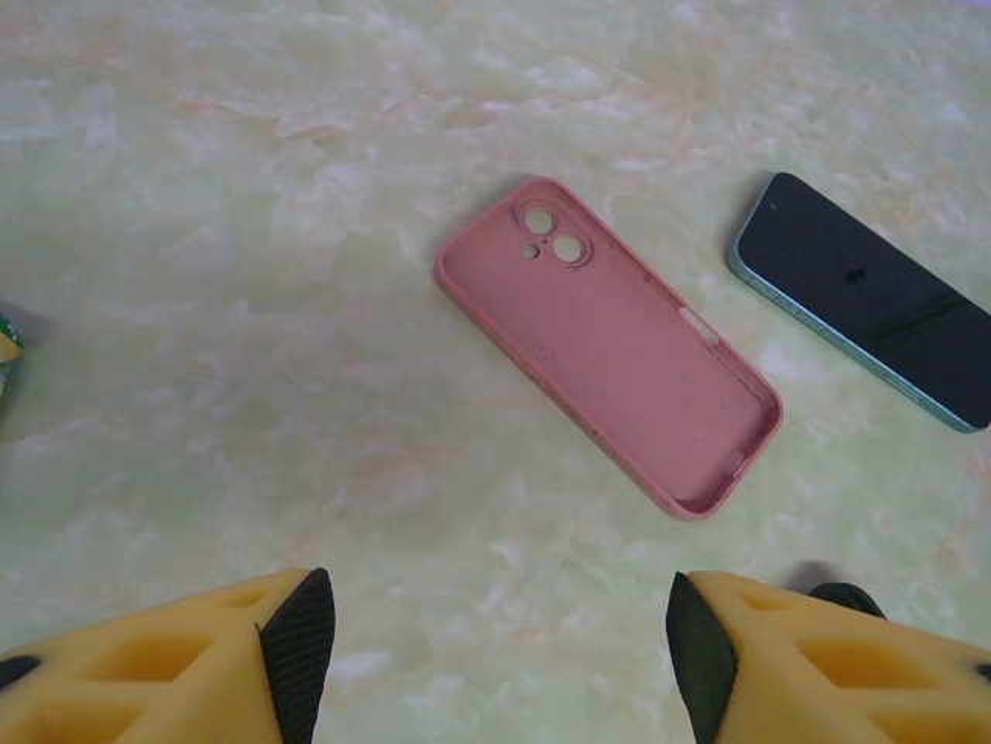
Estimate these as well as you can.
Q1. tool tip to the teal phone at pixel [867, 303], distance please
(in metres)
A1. about 0.272 meters

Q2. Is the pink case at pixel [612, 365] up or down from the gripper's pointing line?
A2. down

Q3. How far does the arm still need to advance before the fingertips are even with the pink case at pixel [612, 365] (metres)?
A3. about 0.153 meters

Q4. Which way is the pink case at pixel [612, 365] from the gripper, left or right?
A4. right

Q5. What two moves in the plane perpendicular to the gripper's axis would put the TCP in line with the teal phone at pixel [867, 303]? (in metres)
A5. right: 0.174 meters, then down: 0.041 meters

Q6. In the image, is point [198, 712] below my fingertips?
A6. yes

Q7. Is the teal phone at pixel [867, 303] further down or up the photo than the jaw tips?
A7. up

